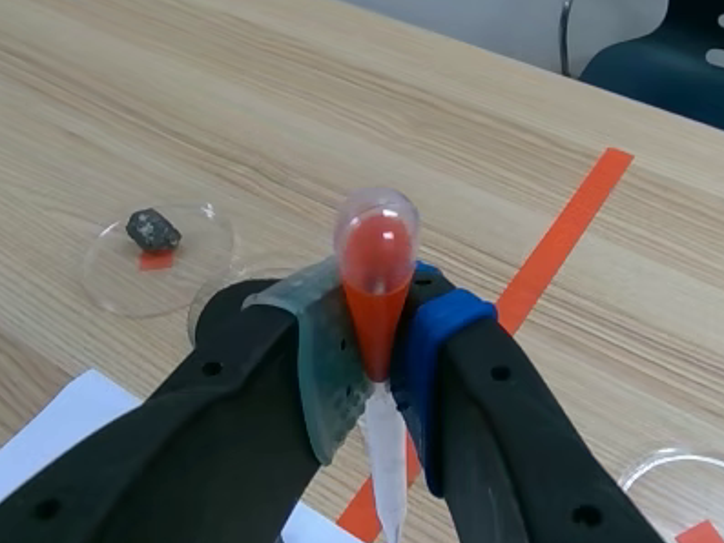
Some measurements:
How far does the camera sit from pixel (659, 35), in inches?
About 41.9 inches.
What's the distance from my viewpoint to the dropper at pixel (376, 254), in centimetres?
Its depth is about 10.1 centimetres.
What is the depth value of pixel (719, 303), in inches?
Maybe 15.7 inches.
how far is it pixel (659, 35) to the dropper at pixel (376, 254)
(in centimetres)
roughly 112.9 centimetres
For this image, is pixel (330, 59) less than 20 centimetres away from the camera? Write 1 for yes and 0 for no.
0
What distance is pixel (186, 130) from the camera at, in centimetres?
It's roughly 53.5 centimetres from the lens.
